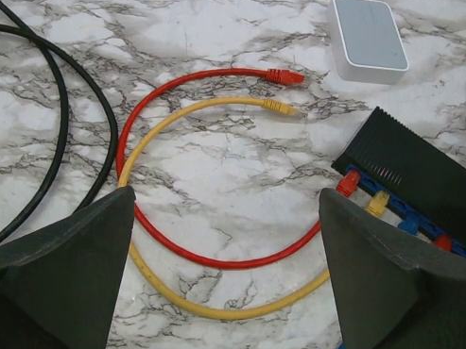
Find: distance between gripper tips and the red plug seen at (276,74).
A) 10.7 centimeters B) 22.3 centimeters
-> B
